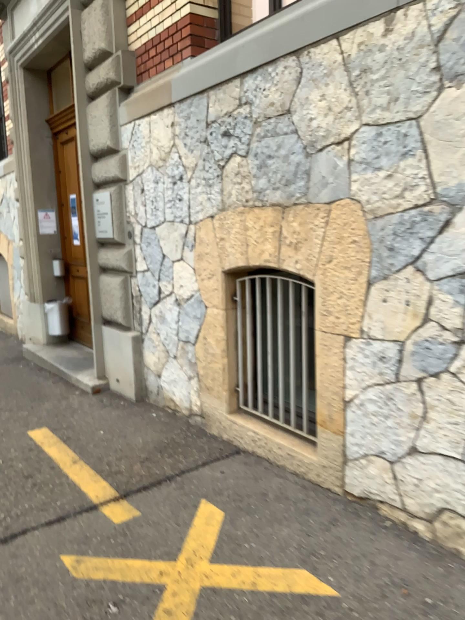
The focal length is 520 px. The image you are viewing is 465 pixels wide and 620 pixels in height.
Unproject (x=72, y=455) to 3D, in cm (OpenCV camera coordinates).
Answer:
(-107, 102, 351)

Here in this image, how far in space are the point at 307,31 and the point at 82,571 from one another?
2.74 m

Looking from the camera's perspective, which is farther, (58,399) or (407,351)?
(58,399)

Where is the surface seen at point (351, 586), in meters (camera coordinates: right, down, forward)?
(0.48, 1.14, 2.10)

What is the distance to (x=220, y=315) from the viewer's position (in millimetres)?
3570

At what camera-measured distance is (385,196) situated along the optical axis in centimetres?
232

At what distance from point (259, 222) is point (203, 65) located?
112cm

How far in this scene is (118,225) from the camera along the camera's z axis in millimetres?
4637

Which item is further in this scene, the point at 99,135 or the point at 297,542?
the point at 99,135

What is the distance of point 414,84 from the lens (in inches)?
84.1

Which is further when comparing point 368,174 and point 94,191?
point 94,191

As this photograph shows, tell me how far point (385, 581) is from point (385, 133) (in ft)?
6.17

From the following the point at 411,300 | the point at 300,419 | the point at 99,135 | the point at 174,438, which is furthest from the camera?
the point at 99,135

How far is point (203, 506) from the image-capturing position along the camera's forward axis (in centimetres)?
263

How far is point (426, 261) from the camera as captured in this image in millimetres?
2182

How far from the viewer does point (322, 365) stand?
2758mm

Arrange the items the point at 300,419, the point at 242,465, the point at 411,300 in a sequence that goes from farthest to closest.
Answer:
the point at 300,419
the point at 242,465
the point at 411,300

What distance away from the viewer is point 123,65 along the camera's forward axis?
435 centimetres

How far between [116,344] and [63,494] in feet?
6.13

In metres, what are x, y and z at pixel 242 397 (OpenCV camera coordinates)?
(0.07, 0.65, 3.62)

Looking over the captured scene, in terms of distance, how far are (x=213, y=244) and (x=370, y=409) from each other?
1536mm

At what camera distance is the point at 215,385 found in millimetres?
3697

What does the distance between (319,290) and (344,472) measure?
0.95m
